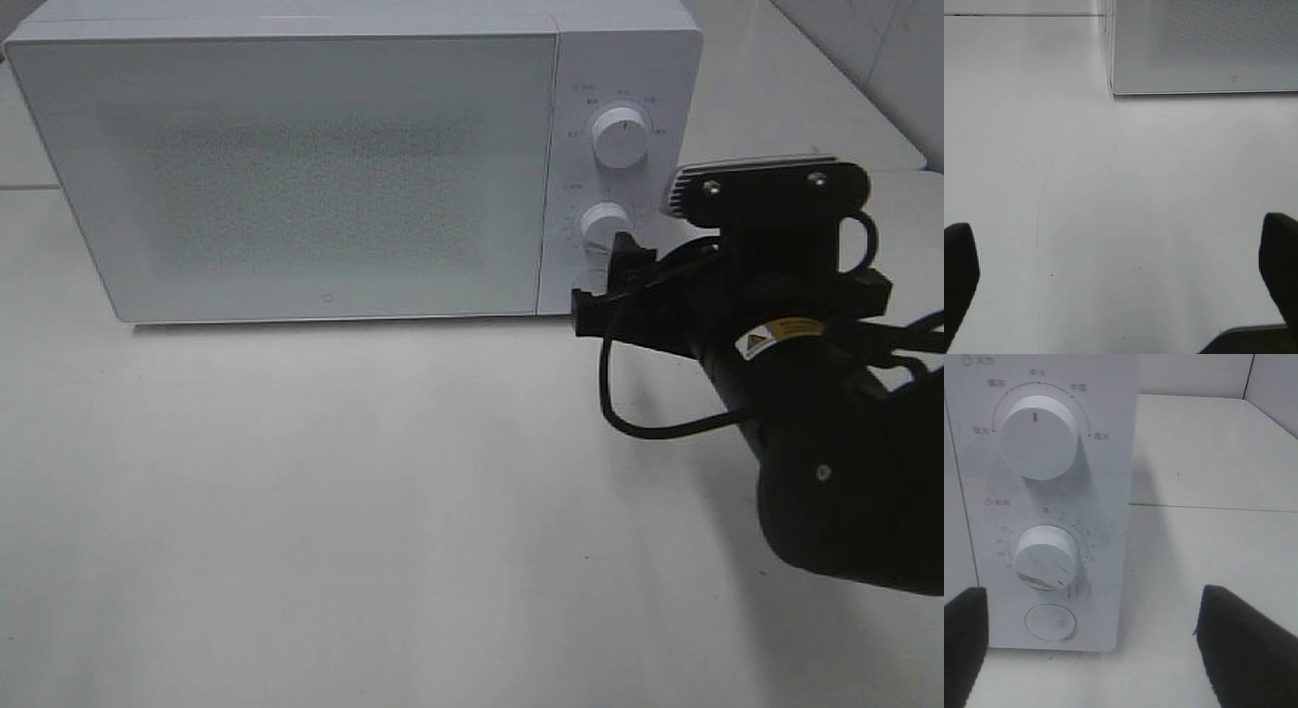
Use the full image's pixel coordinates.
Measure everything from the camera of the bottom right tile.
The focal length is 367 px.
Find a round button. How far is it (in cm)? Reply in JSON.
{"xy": [1050, 621], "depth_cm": 26.0}
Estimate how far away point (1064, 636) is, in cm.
26.8
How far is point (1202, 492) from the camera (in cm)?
55.3
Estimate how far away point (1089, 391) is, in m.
0.179
